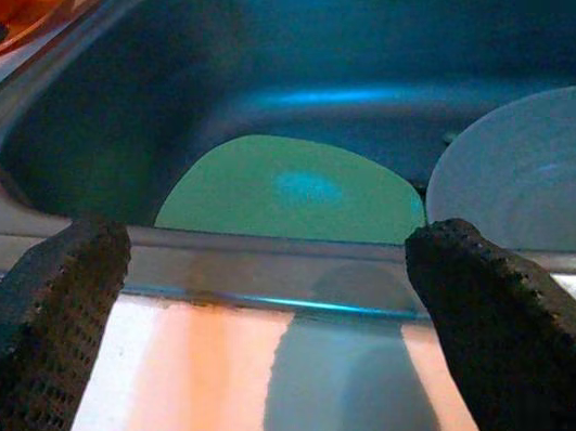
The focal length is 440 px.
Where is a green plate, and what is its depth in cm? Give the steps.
Location: (260, 184)
Endpoints: (181, 179), (419, 197)
Span in the image = √((419 − 181)² + (197 − 179)²) = 239 px
True span ≈ 21.2 cm
Depth = focal length × true span / span in the image = 440 × 21.2 / 239 = 39.0 cm
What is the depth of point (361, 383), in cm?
10.5
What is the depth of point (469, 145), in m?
0.328
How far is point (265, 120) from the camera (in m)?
0.460
